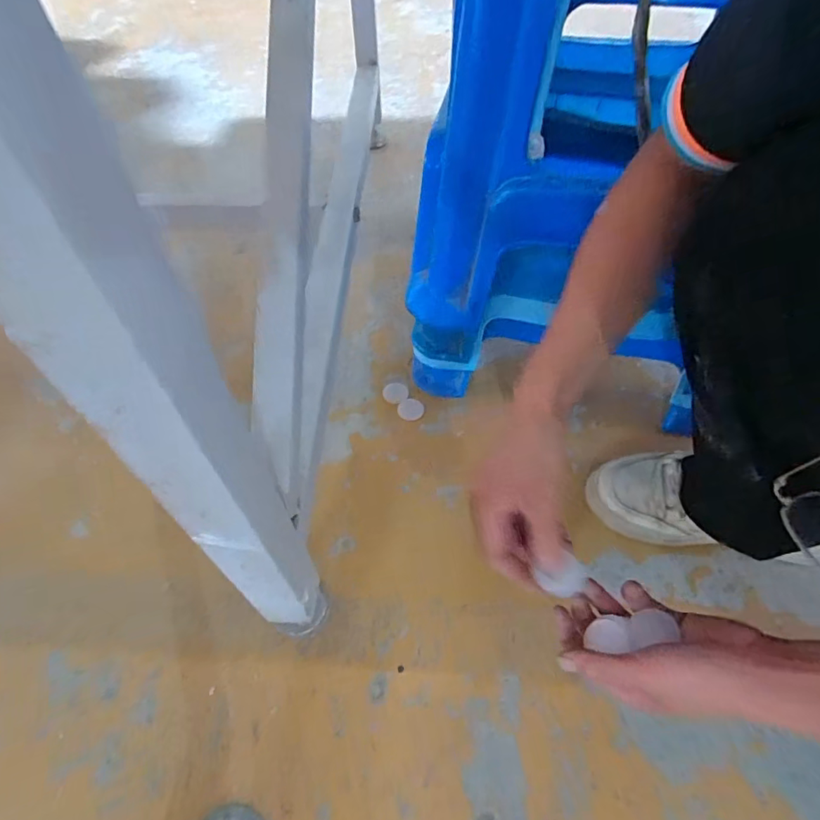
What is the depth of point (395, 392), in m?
0.626
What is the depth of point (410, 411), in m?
0.615
